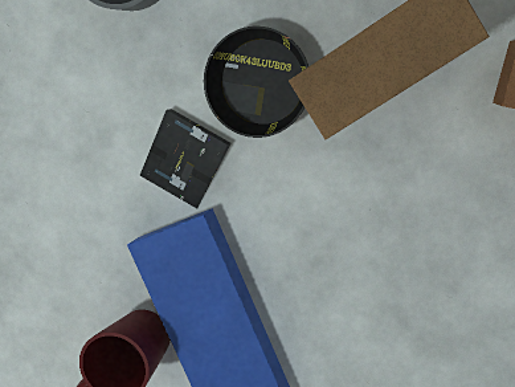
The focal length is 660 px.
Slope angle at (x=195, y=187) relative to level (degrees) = 11
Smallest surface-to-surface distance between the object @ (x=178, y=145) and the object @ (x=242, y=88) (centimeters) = 1.9
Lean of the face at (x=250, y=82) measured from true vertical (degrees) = 90
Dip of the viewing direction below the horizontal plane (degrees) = 74
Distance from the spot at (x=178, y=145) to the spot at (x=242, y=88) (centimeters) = 8.7
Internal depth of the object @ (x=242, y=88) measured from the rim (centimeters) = 3.0
